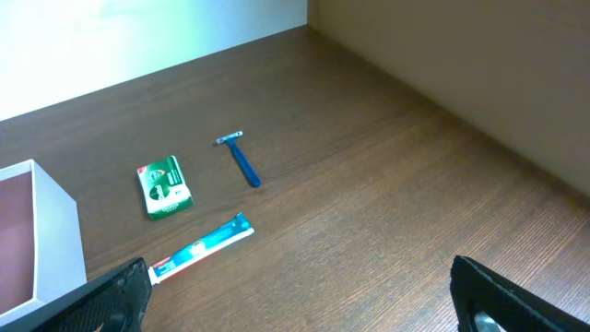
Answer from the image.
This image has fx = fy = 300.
Tell me how far into the scene the point at (310, 142) sits, measured from the camera. 19.8 inches, roughly.
Tell me how far into the scene the point at (332, 266) sits, measured from the camera. 14.1 inches, roughly.
Tell me how far into the scene the point at (88, 97) sits, measured from the camera. 23.6 inches, roughly.
Tell me how far into the scene the point at (380, 132) sits, measured from the camera. 20.3 inches, roughly.
Tell me how far into the scene the point at (81, 225) sits, measured from the camera. 15.9 inches, roughly.
Tell me how far into the scene the point at (393, 290) sits, measured from the camera. 13.3 inches, roughly.
What's the camera depth reading for the point at (331, 155)? Its depth is about 19.0 inches.
Tell me the distance between the point at (331, 155) and the point at (393, 290). Straight line: 8.7 inches.
